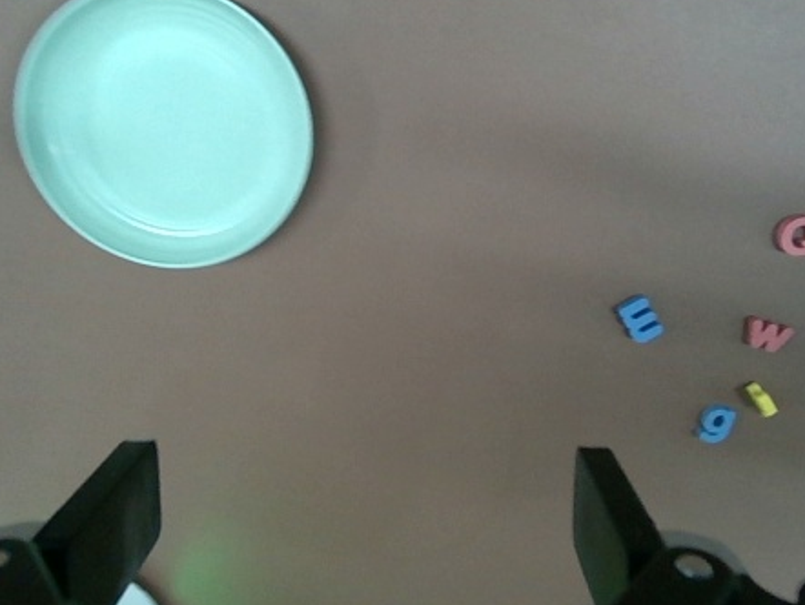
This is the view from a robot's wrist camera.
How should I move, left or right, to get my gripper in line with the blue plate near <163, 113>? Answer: Left
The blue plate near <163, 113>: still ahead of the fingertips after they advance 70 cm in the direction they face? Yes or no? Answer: No
